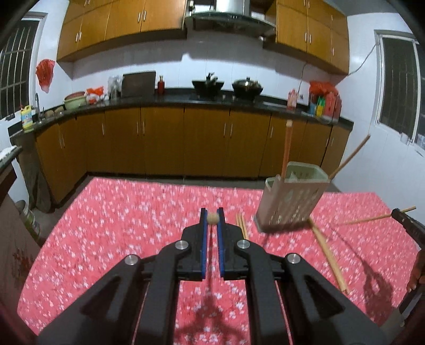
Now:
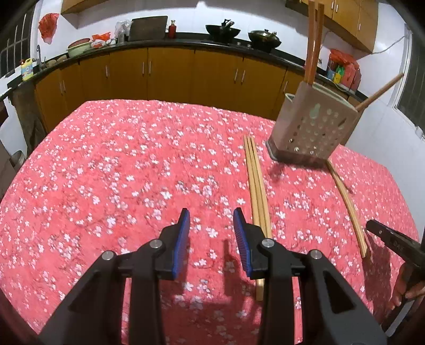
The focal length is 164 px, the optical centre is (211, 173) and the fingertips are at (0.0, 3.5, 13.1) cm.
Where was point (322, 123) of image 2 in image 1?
[296, 200]
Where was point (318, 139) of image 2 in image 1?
[296, 210]
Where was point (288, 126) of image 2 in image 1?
[269, 208]
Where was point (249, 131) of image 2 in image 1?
[239, 209]
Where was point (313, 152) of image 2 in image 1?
[293, 219]
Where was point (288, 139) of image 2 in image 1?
[270, 217]
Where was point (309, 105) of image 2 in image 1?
[283, 193]
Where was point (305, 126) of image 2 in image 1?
[282, 207]
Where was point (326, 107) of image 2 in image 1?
[298, 190]
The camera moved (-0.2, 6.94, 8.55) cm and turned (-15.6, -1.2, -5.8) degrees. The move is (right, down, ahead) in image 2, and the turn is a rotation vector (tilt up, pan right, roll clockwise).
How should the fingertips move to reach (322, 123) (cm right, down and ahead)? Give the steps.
Match in image 1: (296, 200)
Lens distortion: too large to triangulate
Estimated depth ≈ 20.4 cm
Right of the camera ≈ 17.2 cm
Down from the camera ≈ -7.7 cm
From the fingertips = (right, down, depth) − fingertips = (17.2, -7.7, 20.4) − (0.0, 3.5, 13.1) = (17.2, -11.2, 7.3) cm
Between the fingers? no
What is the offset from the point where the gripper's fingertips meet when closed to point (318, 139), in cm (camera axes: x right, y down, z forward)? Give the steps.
Match in image 1: (296, 210)
Lens distortion: too large to triangulate
Estimated depth ≈ 23.2 cm
Right of the camera ≈ 18.3 cm
Down from the camera ≈ -5.7 cm
From the fingertips = (right, down, depth) − fingertips = (18.3, -5.7, 23.2) − (0.0, 3.5, 13.1) = (18.3, -9.2, 10.1) cm
Between the fingers? no
